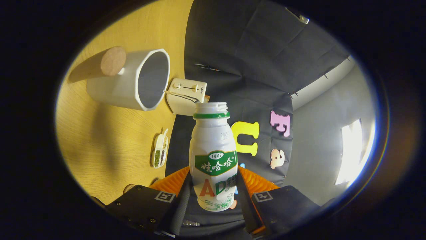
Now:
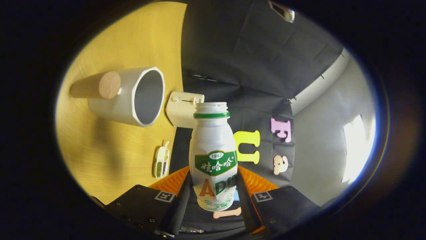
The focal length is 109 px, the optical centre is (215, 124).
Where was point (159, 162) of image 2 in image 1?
[158, 151]
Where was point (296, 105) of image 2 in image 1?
[296, 100]
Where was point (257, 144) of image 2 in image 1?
[255, 136]
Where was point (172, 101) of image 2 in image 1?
[173, 88]
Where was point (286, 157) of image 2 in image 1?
[283, 151]
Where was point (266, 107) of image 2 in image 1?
[266, 99]
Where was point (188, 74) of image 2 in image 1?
[190, 62]
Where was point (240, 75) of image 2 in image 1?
[243, 66]
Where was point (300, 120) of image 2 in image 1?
[299, 116]
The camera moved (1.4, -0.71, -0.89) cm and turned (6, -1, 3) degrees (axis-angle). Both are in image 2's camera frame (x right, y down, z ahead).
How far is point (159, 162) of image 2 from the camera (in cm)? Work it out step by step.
In image 1: (158, 151)
Lens distortion: too large to triangulate
Depth by eye ≈ 41.4 cm
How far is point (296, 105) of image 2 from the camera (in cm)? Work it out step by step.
In image 1: (296, 100)
Lens distortion: too large to triangulate
Depth by eye ≈ 222.8 cm
